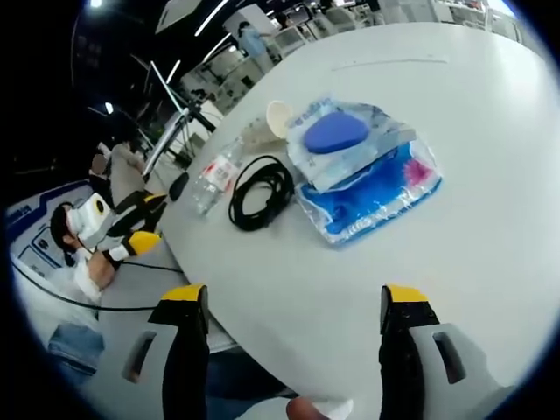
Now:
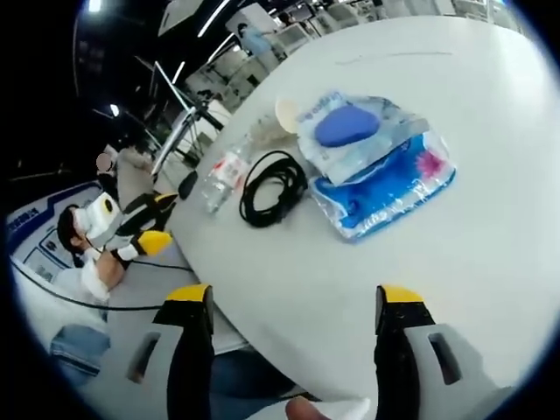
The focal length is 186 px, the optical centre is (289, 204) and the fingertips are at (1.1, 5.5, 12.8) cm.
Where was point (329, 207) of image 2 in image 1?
[315, 213]
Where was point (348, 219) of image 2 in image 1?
[333, 225]
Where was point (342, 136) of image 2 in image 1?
[330, 143]
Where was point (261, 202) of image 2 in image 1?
[249, 206]
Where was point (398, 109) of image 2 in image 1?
[388, 118]
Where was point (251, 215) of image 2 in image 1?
[240, 219]
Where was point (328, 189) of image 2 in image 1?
[314, 195]
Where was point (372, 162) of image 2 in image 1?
[357, 170]
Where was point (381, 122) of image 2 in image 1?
[369, 130]
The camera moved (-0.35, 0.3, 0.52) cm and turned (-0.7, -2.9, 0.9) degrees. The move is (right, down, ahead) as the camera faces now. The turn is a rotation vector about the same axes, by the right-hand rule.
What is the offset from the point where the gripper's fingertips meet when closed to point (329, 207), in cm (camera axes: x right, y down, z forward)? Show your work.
Match in image 1: (315, 213)
Lens distortion: small
Without the rotation = (315, 213) rotated by (0.7, 2.9, -0.9) degrees = (325, 210)
Shift in x = 325 − 329 = -4 px, too small to triangulate
Estimated depth ≈ 16.9 cm
Right of the camera = (x − centre x) × depth ÷ focal length = (329 − 289) × 16.9 ÷ 186 = 3.6 cm
Down from the camera = (y − centre y) × depth ÷ focal length = (207 − 204) × 16.9 ÷ 186 = 0.3 cm
Offset = (right, down, depth) − fingertips = (3.6, 0.3, 16.9) − (1.1, 5.5, 12.8) = (2.5, -5.2, 4.1) cm
Between the fingers? no
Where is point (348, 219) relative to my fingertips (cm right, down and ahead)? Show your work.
Match in image 1: (333, 225)
Lens distortion: small
Without the rotation = (333, 225) rotated by (0.7, 2.9, -0.9) degrees = (343, 222)
Shift in x = 343 − 348 = -5 px, too small to triangulate
Estimated depth ≈ 16.8 cm
Right of the camera ≈ 5.5 cm
Down from the camera ≈ 1.4 cm
Offset = (right, down, depth) − fingertips = (5.5, 1.4, 16.8) − (1.1, 5.5, 12.8) = (4.4, -4.1, 4.0) cm
Between the fingers? no
